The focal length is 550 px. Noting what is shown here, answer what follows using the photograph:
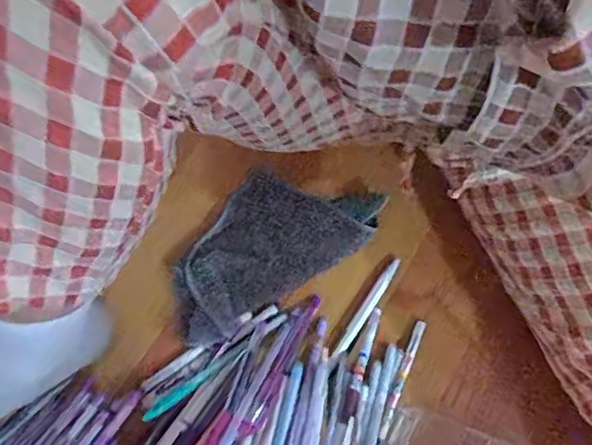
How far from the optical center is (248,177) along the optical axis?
54.3 centimetres

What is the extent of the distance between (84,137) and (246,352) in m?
0.317

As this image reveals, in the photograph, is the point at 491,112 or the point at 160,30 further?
the point at 491,112

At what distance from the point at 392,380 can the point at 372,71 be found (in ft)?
1.091

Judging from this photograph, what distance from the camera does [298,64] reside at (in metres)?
0.265

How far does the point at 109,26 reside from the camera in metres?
0.165

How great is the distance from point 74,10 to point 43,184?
0.252ft

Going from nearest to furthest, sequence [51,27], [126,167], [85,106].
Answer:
[51,27] < [85,106] < [126,167]

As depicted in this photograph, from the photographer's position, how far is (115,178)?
221 millimetres

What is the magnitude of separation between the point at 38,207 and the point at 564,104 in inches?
8.17

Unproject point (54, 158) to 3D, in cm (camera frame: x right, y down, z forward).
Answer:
(-8.6, -2.3, 19.6)

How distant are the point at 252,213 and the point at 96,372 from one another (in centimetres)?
19.7

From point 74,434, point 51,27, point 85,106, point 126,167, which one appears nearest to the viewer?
point 51,27

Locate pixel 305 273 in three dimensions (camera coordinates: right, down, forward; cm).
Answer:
(0.9, 4.8, 51.4)

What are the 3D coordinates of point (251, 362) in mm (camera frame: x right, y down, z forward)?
(-38, 119, 466)

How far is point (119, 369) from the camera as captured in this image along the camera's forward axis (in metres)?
0.478

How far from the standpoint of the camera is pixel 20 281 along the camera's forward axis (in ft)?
0.859

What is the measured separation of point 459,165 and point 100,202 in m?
0.343

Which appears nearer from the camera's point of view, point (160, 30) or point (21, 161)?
point (160, 30)

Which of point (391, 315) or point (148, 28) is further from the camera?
point (391, 315)

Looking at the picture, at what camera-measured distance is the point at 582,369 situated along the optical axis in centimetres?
42.1

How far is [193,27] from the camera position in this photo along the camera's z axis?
0.596 ft

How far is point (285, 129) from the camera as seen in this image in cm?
33.7
